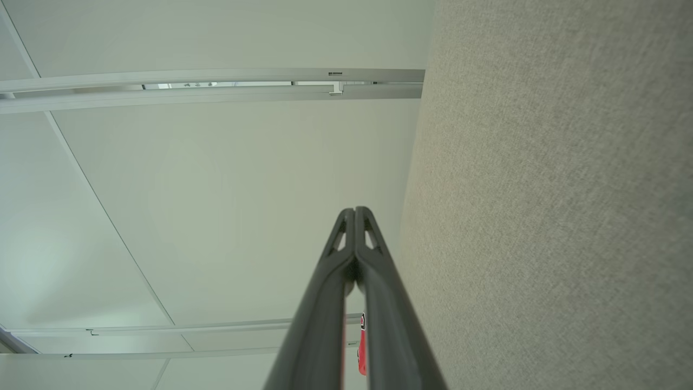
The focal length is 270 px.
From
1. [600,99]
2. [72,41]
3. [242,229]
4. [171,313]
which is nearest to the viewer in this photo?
[600,99]

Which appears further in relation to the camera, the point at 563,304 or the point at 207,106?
the point at 207,106

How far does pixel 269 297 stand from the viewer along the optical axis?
1.003 metres

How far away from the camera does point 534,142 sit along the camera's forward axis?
0.165m

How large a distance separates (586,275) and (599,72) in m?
0.102

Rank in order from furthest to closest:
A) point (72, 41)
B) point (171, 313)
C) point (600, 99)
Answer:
1. point (171, 313)
2. point (72, 41)
3. point (600, 99)

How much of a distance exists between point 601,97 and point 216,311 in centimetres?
120.6

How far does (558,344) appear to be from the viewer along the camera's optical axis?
0.489 ft

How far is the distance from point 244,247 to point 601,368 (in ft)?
2.861

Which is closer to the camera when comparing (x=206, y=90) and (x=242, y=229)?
(x=206, y=90)

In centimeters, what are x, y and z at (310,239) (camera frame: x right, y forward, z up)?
(-11.4, 87.3, -14.7)

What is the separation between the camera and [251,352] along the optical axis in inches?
45.73

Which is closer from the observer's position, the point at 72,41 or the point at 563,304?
the point at 563,304

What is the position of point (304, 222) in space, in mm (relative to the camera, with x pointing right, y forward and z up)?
(-128, 837, -90)

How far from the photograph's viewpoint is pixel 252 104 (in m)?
0.639

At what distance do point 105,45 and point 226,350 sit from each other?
118.4 cm

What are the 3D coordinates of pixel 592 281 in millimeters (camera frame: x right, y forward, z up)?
(127, 131, -45)

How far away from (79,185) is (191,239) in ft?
1.057

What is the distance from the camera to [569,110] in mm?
139

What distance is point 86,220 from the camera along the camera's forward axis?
76.0cm

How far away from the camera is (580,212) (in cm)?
13.6

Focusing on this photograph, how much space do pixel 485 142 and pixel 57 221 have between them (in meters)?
1.117

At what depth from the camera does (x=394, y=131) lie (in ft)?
2.340
